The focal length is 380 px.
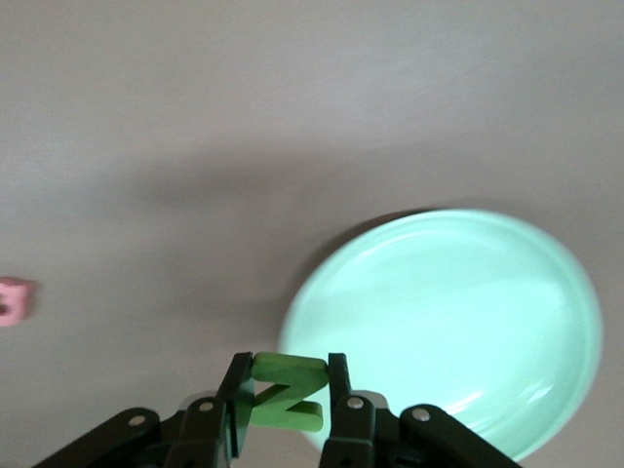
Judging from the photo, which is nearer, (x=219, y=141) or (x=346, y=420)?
(x=346, y=420)

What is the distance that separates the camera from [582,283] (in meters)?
0.22

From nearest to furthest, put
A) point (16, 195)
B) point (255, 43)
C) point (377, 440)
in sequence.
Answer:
point (377, 440)
point (255, 43)
point (16, 195)

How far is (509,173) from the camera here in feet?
0.76

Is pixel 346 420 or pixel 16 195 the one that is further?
pixel 16 195

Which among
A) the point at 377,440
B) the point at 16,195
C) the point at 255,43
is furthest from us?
the point at 16,195

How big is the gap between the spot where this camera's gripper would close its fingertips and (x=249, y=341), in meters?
0.11

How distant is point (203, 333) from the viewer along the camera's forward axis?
0.26 meters

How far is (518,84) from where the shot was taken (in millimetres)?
217

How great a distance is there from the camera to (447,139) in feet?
0.74

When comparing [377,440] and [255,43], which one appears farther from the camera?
[255,43]

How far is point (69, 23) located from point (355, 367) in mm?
272

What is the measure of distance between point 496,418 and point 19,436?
0.35m

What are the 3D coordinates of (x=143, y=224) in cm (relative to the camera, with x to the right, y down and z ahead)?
(-10.9, -0.7, 24.0)

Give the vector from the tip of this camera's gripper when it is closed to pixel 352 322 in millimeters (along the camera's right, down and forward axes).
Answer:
(36, -2, 89)

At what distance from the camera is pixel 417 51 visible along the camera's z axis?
213mm

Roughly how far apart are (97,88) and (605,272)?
13.39 inches

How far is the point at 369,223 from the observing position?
240mm

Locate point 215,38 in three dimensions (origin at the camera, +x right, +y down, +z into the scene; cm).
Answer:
(-5.5, -11.1, 21.1)

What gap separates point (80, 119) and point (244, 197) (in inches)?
4.19

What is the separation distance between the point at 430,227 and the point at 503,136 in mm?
70

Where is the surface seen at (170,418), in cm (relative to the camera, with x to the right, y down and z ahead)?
(-4.5, 5.7, 11.6)

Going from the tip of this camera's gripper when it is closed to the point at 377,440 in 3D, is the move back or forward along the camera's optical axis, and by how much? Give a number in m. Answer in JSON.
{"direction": "back", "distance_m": 0.059}

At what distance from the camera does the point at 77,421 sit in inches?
11.05

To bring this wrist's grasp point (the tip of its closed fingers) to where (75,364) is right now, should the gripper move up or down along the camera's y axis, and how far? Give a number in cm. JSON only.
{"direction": "down", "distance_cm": 3.2}

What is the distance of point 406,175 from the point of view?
0.23 meters

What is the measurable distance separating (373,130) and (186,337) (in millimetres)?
187
